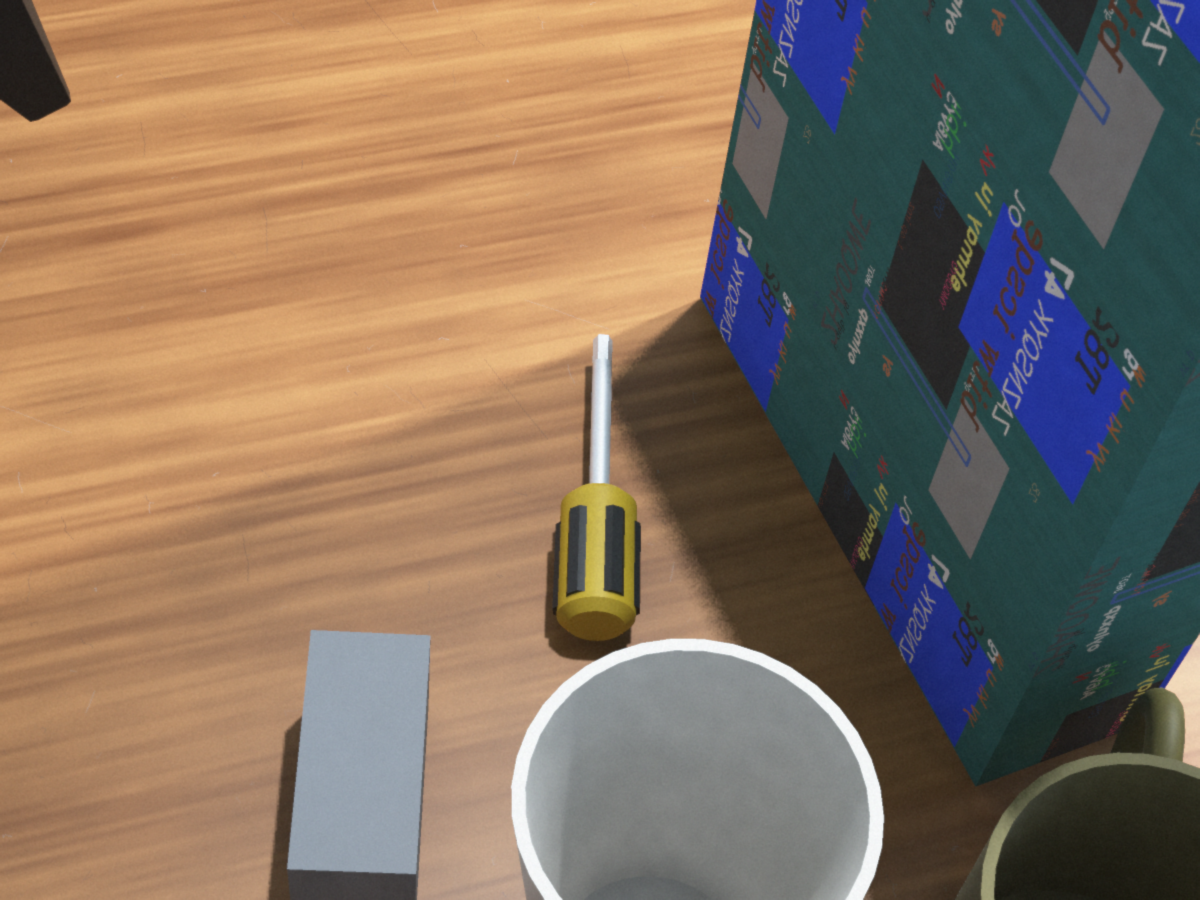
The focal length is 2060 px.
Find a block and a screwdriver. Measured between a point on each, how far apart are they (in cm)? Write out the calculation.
Block: pixel (360, 768), depth ≈ 52.8 cm
Screwdriver: pixel (598, 533), depth ≈ 59.5 cm
Gap across the image ≈ 8.4 cm
Depth gap = 59.5 - 52.8 = 6.7 cm
Straight-line distance = sqrt(gap across the image^2 + depth gap^2) = sqrt(8.4^2 + 6.7^2) = 10.7 cm
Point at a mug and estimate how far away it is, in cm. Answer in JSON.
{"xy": [1104, 821], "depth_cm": 52.7}
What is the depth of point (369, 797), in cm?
52.3
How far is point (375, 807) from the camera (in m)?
0.52
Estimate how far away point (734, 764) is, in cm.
51.0
